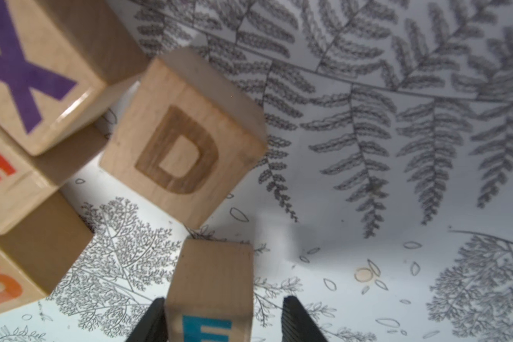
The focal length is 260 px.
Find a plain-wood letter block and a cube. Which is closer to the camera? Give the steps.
Plain-wood letter block: pixel (32, 43), depth ≈ 5.2 cm
Cube: pixel (209, 304), depth ≈ 8.3 cm
Compare the depths: 5.2 < 8.3
Closer: plain-wood letter block
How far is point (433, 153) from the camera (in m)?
0.08
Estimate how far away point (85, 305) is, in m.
0.13
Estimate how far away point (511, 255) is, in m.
0.10
